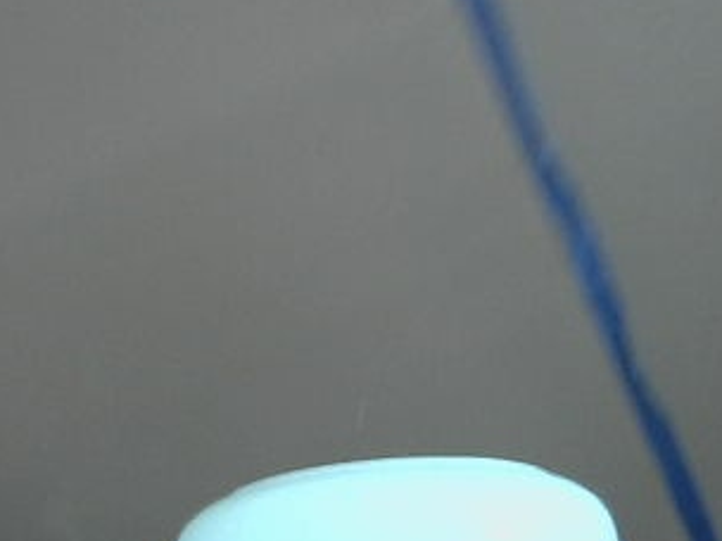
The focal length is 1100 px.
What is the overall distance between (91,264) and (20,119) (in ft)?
0.160

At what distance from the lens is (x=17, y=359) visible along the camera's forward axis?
337mm

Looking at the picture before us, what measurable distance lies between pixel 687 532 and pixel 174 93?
0.788 ft

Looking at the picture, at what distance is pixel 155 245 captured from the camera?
32.2 cm

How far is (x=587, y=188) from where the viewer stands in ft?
1.071

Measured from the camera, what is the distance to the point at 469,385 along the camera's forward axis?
0.358m

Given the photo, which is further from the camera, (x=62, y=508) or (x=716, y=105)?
(x=62, y=508)

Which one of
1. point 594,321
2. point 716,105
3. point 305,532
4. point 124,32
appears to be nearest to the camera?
point 305,532

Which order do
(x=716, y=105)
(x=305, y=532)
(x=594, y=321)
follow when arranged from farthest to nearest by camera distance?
(x=594, y=321)
(x=716, y=105)
(x=305, y=532)

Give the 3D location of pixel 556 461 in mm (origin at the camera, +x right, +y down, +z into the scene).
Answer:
(66, 64, 378)

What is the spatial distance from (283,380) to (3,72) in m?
0.128

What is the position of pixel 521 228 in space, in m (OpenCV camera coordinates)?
(0.048, -0.013, 0.331)

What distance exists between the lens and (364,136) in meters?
0.311

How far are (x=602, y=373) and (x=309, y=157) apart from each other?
0.403ft

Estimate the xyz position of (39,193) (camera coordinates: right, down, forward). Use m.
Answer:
(-0.091, -0.022, 0.310)

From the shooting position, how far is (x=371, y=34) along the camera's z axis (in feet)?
0.970

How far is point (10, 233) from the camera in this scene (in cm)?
31.6

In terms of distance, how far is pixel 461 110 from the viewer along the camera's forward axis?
310 millimetres

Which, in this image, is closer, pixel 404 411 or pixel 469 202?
pixel 469 202

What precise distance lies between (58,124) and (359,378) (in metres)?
0.123

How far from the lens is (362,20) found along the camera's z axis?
0.293 metres

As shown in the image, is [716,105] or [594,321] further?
[594,321]

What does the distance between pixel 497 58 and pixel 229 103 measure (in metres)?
0.075
